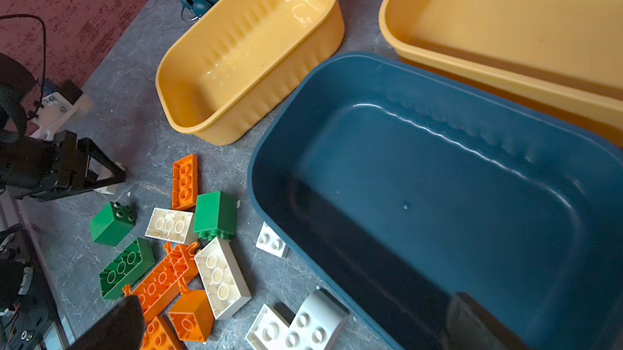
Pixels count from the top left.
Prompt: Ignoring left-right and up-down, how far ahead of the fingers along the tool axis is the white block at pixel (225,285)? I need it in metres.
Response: 0.141 metres

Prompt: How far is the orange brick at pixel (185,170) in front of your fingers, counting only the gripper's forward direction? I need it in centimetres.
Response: 27.9 centimetres

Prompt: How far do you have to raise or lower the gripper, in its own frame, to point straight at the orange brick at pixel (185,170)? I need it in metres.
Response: down 0.122 metres

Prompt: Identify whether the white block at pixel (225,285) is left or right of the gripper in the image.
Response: left

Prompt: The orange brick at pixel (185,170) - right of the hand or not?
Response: no

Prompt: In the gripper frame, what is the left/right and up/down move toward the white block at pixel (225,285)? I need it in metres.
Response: left 0.061 metres, down 0.155 metres

